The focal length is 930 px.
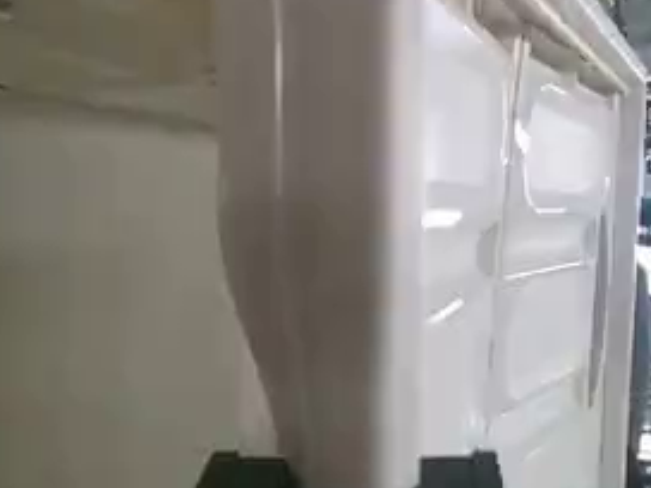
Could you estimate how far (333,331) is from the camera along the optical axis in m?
0.12

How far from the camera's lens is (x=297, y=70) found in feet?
0.39

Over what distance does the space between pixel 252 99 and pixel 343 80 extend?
12mm

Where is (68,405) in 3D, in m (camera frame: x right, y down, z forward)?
(-0.108, 0.068, 0.405)

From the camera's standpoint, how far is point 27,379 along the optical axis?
0.38 m

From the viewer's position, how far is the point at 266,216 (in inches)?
4.87

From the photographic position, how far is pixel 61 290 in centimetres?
39.7

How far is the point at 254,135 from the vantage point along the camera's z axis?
0.399 ft

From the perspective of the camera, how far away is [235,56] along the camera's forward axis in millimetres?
119

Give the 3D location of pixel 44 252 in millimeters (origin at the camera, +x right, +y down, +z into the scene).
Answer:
(-113, 3, 387)

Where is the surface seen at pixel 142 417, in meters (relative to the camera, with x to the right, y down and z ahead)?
(-0.085, 0.082, 0.450)

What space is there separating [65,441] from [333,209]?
0.32 meters

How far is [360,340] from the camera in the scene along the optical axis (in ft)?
0.41

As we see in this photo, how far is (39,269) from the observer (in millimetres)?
385
